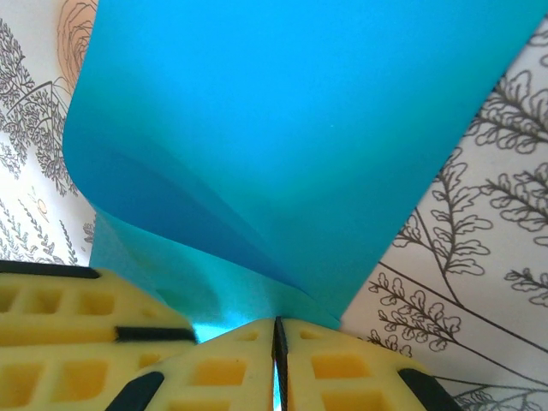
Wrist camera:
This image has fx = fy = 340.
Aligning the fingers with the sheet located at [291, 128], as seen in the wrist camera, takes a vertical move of 2.2 inches up.
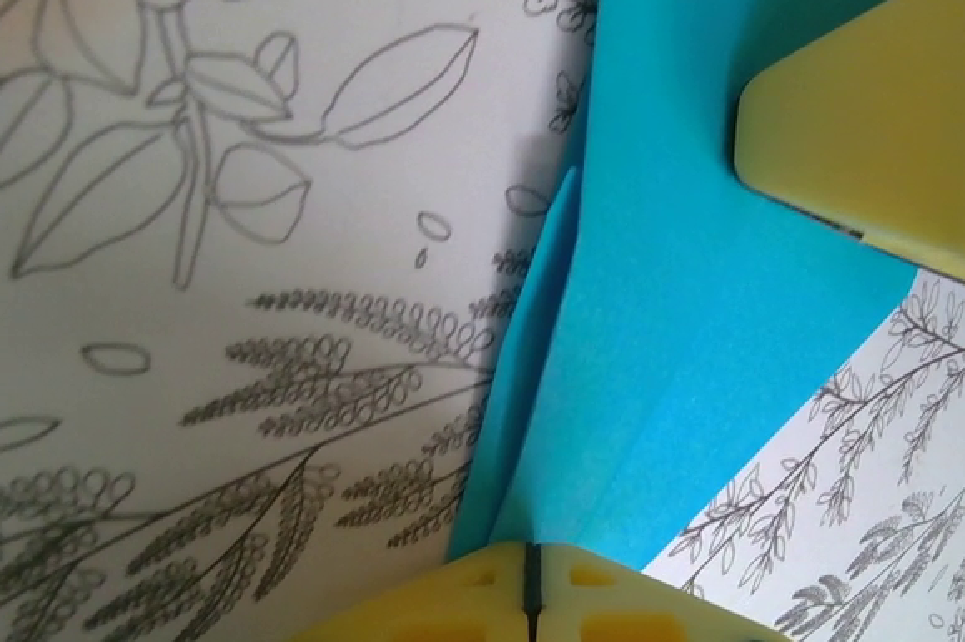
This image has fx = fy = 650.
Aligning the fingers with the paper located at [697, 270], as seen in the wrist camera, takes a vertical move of 1.5 inches up.
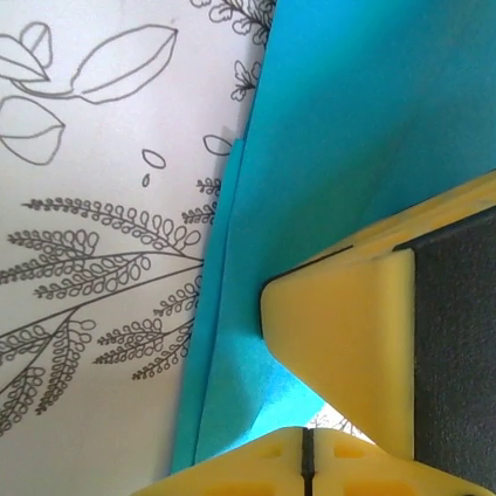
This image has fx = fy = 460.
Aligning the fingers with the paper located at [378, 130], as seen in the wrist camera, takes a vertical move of 2.2 inches up.
